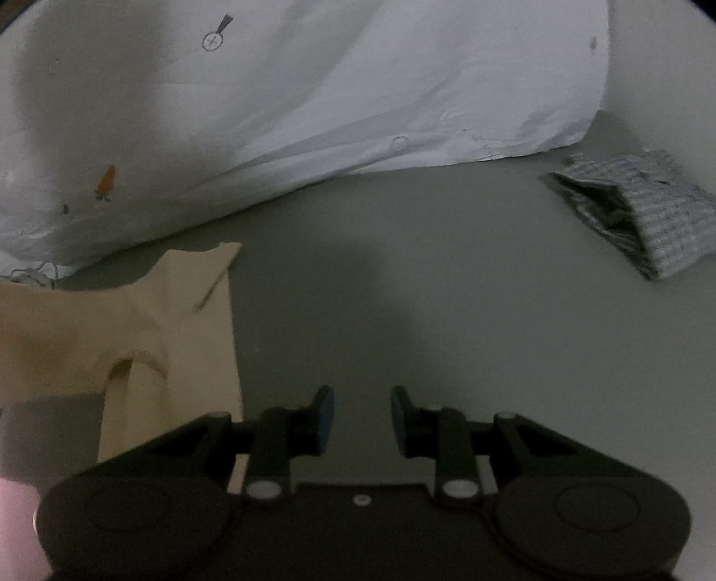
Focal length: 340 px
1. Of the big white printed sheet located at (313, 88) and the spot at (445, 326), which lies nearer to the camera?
the spot at (445, 326)
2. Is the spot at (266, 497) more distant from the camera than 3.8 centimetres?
yep
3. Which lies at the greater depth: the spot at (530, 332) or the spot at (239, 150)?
the spot at (239, 150)
